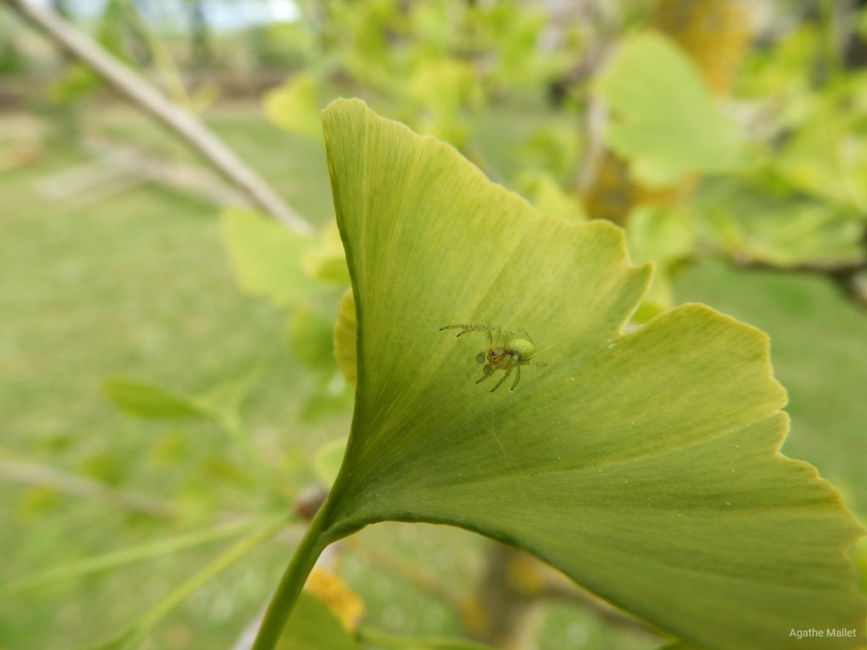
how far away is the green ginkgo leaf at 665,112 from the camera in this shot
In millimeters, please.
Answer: Maybe 217 millimeters.
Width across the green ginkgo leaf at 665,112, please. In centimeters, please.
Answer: I'd say 4 centimeters.
